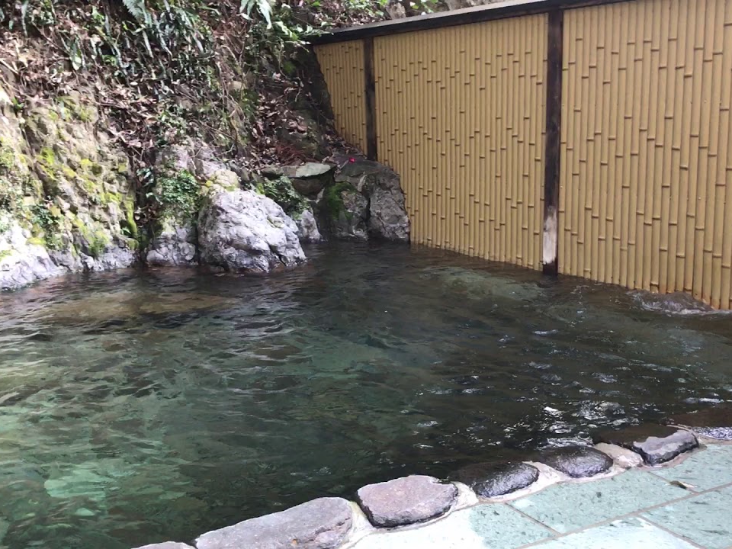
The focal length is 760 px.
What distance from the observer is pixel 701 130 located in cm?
590

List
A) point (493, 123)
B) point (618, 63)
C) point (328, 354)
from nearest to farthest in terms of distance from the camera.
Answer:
point (328, 354), point (618, 63), point (493, 123)

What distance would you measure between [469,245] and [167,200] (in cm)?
342

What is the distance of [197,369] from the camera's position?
16.4 feet

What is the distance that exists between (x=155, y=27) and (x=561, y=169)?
17.9ft

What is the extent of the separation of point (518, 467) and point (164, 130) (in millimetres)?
7303

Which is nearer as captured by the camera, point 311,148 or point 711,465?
point 711,465

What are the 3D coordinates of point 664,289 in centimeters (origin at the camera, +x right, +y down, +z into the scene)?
(249, 12, 632)

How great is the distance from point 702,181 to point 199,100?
6.35 metres

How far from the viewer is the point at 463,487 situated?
2983 mm

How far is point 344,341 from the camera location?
552cm

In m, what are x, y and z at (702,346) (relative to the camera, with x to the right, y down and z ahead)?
(2.23, 0.48, 5.01)

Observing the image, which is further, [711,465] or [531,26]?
[531,26]

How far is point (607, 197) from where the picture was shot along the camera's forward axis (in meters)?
6.78

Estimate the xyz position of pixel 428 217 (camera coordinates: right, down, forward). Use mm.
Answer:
(751, -686, 9190)

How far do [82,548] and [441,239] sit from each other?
6529mm

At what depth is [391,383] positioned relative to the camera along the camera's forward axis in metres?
4.65

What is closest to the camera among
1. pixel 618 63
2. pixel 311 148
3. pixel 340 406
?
pixel 340 406

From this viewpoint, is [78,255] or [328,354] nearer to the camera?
[328,354]

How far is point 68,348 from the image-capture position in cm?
549

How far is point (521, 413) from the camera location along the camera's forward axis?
13.4 ft

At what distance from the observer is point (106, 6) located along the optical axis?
9.32 m

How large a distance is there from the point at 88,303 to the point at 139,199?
249 cm
